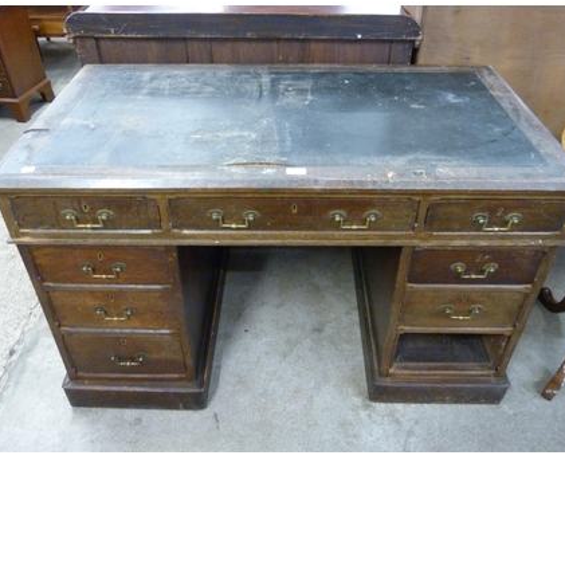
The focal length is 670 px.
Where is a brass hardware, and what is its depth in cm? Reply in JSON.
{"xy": [234, 226], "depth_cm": 149.5}
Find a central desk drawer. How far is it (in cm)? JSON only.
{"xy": [295, 215], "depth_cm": 148.3}
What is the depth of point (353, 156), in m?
1.509
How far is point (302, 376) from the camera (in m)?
1.965
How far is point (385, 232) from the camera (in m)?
1.512
